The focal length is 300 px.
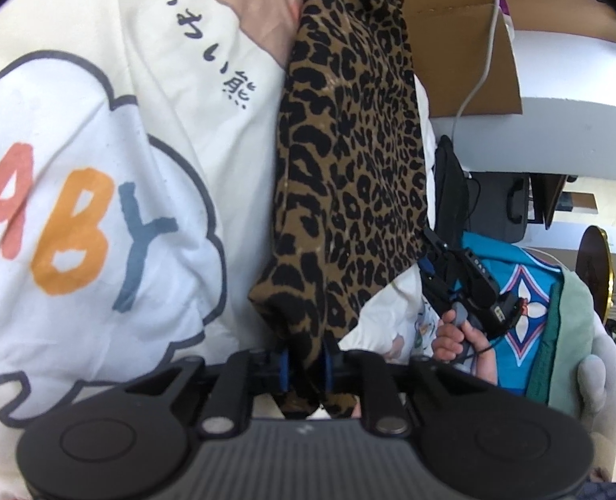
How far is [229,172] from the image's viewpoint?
0.467 ft

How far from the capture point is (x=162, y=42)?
9.8cm

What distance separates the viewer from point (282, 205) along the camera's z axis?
5.64 inches

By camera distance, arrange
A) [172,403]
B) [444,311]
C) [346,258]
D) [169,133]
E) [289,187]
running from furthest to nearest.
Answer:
[444,311], [346,258], [289,187], [169,133], [172,403]

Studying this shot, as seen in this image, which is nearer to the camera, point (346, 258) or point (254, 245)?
point (254, 245)

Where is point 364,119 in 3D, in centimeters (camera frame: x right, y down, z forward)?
(5.4, -12.6, 25.2)

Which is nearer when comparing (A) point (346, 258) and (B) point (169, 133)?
(B) point (169, 133)

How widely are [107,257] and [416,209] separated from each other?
0.367 m

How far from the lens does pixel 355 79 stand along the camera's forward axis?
20.8cm

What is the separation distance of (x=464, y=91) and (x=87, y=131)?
60.6 cm

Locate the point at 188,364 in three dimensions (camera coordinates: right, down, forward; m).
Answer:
(-0.040, 0.038, 0.085)

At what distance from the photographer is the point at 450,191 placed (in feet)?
1.731

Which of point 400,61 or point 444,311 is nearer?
point 400,61

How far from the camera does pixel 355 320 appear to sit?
0.241m

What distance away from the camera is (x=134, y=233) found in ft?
0.319

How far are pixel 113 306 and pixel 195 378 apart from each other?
0.144 feet

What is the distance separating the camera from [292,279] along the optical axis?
0.118m

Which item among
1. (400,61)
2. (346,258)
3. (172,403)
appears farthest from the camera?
(400,61)

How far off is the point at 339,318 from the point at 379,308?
0.097 meters

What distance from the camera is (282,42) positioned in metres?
0.167

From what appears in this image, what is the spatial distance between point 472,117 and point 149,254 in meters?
0.664

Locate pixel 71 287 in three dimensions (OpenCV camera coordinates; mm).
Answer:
(-84, 12, 76)

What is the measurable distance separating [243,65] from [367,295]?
0.727 ft
